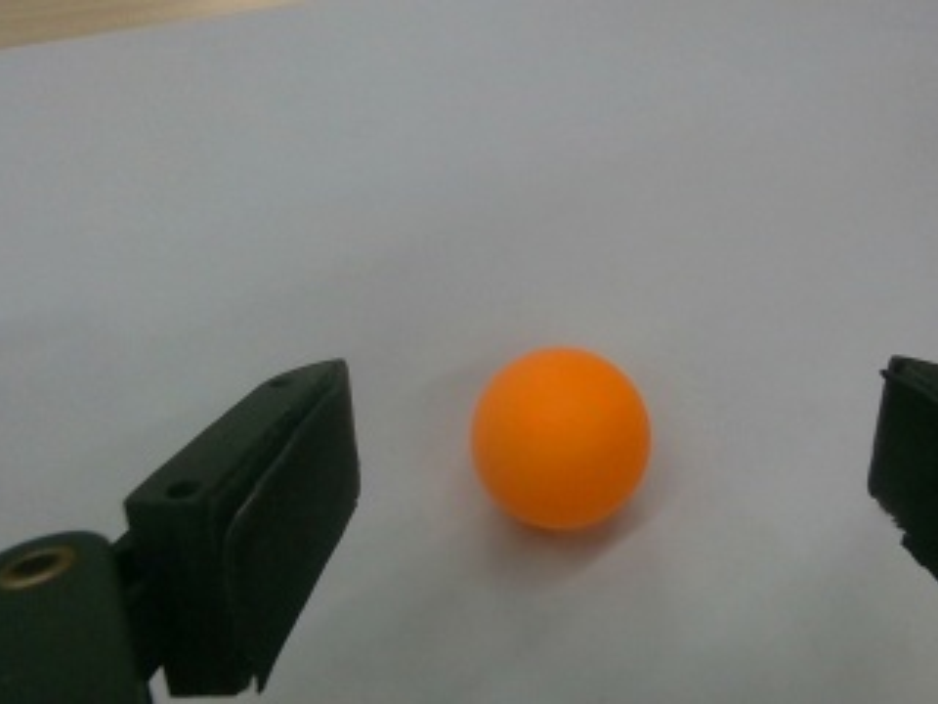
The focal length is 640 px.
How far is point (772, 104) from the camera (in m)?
0.262
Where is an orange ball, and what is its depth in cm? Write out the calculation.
Pixel: (561, 438)
Edges: (561, 347), (561, 532)
Size in pixels = 532 - 347 = 185 px
Physical size ≈ 4.0 cm
Depth = focal length * physical size / size in pixels = 640 * 4.0 / 185 = 13.8 cm
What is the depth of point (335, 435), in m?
0.088
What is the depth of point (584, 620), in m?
0.141
